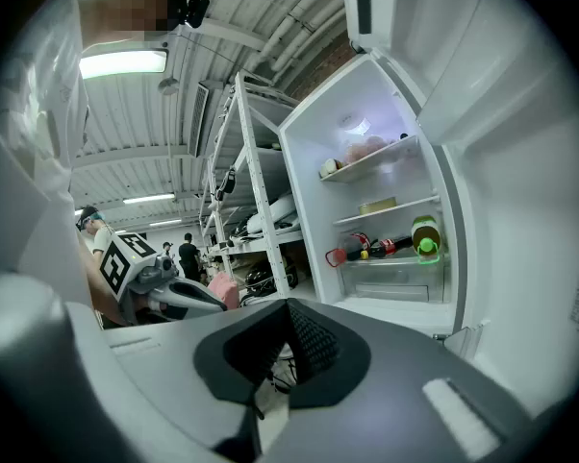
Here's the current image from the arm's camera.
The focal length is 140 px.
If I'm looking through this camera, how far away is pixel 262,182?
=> Somewhere near 545 millimetres.
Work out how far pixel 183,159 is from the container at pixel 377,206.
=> About 3285 millimetres, straight-line.
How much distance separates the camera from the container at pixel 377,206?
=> Roughly 532 millimetres from the viewpoint.
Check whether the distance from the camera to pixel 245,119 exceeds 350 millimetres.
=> yes
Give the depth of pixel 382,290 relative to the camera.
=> That's 448 millimetres.
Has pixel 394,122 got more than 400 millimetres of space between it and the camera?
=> yes
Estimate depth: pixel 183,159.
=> Its depth is about 2302 millimetres.
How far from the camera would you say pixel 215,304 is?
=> Roughly 178 millimetres from the viewpoint.
